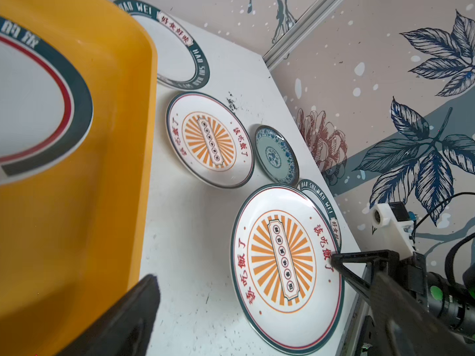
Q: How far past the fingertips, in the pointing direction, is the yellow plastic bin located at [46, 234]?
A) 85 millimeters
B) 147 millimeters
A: A
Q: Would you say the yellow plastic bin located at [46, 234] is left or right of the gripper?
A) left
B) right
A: A
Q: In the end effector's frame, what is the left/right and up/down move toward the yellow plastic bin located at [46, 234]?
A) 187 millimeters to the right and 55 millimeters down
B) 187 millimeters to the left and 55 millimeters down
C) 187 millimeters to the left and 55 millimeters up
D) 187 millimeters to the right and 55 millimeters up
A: B
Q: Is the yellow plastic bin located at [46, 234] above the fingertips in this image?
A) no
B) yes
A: B
